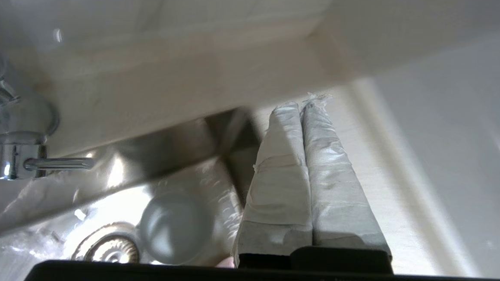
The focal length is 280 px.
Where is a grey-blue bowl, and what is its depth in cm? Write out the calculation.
Pixel: (174, 228)
Edges: (164, 193), (190, 260)
Span in pixels = sqrt((190 - 164)^2 + (260 - 193)^2) = 72 px
True span ≈ 13.2 cm
Distance from the camera = focal length * true span / span in pixels = 280 * 13.2 / 72 = 51.3 cm
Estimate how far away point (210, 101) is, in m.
0.379
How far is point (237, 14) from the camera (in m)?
0.363
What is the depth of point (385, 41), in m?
0.407
